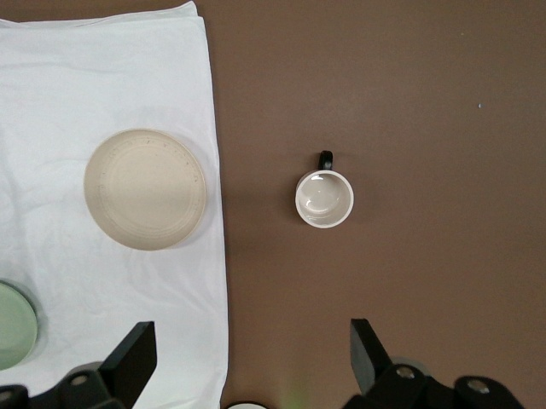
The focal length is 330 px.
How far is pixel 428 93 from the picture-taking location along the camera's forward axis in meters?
0.591

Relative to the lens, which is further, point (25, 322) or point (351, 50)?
point (25, 322)

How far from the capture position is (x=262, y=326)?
0.675m

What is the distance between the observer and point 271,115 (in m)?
0.605

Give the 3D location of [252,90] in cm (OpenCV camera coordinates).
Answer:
(-4.2, -20.9, 59.8)

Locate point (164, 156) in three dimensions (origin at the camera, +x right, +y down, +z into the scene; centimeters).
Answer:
(-20.6, -9.2, 61.3)

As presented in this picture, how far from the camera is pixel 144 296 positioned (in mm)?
662

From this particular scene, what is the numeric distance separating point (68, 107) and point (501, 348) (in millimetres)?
973

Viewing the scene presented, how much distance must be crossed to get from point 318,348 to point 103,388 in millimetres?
643

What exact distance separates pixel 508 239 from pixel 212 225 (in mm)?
573

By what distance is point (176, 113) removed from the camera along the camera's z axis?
60.3cm

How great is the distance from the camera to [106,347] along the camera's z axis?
683 mm

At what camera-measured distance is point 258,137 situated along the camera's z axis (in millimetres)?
612

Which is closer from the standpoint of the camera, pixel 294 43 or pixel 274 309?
pixel 294 43

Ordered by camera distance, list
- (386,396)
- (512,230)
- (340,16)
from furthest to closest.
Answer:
(512,230) → (340,16) → (386,396)

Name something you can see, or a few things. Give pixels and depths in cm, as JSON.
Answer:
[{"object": "gray plate", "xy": [145, 199], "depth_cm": 62.8}, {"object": "white mug", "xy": [324, 199], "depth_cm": 62.3}]

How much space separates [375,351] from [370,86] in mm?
561

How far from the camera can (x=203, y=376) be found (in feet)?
2.264
